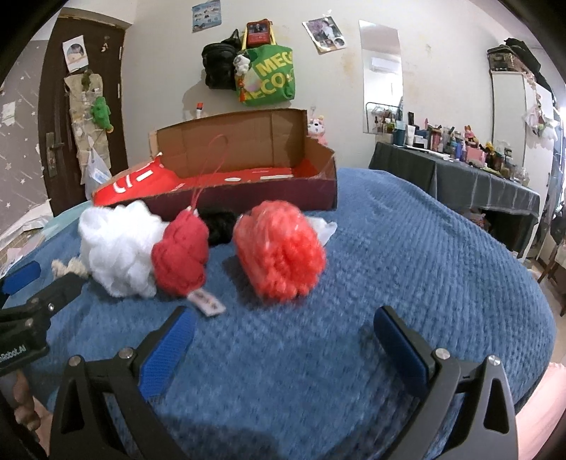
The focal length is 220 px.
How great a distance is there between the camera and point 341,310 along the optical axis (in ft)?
0.417

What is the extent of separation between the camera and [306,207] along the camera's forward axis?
258 millimetres

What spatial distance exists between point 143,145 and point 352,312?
1750 mm

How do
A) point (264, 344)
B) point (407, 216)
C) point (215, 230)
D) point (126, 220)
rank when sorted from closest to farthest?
1. point (264, 344)
2. point (126, 220)
3. point (215, 230)
4. point (407, 216)

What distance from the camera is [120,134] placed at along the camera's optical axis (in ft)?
3.721

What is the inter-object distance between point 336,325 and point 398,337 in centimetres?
4.4

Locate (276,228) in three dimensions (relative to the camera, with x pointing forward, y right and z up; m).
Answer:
(0.119, -0.004, 0.009)

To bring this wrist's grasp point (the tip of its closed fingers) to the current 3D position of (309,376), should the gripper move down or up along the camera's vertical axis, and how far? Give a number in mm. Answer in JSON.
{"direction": "down", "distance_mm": 27}

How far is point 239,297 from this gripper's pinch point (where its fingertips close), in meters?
0.033

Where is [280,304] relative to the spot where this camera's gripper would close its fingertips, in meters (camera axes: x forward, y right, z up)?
(0.006, -0.003, -0.001)

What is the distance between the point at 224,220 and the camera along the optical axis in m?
0.198

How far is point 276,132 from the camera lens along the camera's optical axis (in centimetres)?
43.1

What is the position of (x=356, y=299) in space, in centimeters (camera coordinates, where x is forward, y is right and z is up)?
(13.3, 4.8, -3.5)

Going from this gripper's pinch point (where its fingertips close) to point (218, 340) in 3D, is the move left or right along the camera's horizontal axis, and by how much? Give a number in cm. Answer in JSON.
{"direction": "left", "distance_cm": 3.8}

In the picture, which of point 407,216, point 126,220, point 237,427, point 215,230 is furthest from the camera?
point 407,216

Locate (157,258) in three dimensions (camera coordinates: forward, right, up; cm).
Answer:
(12.7, -8.4, -0.9)

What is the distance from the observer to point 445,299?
0.394ft

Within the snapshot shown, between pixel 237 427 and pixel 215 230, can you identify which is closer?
pixel 237 427

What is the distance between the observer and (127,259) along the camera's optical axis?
12.2 cm

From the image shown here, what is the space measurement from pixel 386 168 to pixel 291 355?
1.291 meters

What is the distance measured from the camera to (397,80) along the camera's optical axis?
984 millimetres

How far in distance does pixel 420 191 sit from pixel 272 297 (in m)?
0.335

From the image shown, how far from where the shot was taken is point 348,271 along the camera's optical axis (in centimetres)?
15.8

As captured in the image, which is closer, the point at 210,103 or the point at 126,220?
the point at 126,220

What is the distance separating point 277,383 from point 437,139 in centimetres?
155.1

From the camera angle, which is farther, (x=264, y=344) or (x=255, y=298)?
(x=255, y=298)

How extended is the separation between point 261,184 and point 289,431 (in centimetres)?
22.1
